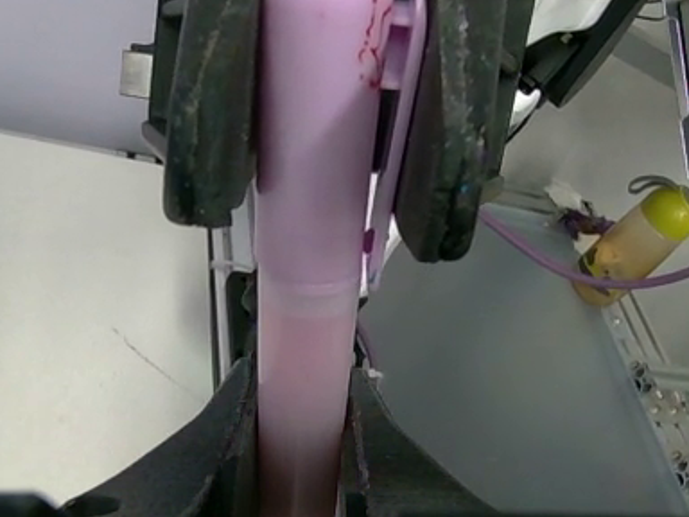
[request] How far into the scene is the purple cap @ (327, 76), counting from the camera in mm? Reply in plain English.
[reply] That's 81 mm.
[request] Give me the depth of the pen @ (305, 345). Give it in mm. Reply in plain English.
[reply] I'd estimate 103 mm.
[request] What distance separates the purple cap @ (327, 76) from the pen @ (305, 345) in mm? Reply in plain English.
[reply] I get 40 mm.
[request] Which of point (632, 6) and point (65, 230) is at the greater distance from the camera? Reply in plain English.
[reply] The more distant is point (65, 230).
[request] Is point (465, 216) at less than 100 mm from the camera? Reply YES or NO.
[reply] YES
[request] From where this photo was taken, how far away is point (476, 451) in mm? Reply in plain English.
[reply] It's roughly 669 mm from the lens.
